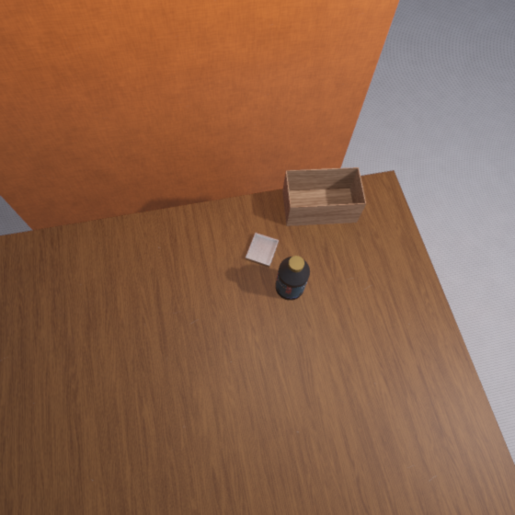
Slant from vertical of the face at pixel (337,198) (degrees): 90
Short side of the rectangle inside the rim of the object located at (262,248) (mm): 52
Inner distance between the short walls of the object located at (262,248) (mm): 62
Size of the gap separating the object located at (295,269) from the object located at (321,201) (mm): 120
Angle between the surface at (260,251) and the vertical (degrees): 90
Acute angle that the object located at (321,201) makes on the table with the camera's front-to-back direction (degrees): 81
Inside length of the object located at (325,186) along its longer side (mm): 165
